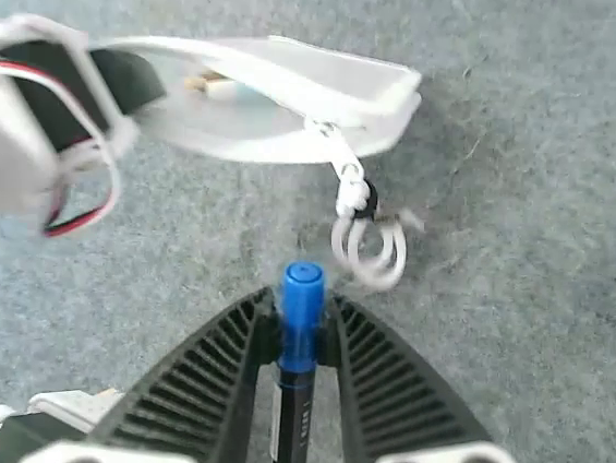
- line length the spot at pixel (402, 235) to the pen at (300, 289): 231 millimetres
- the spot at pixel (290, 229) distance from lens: 368 millimetres
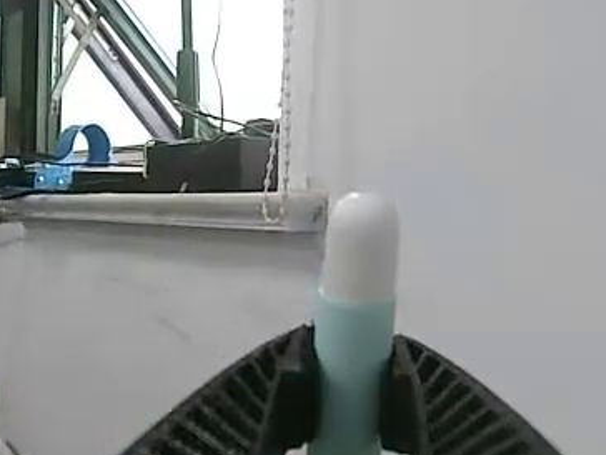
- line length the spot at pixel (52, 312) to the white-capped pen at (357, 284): 881 millimetres
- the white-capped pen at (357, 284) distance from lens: 119 millimetres
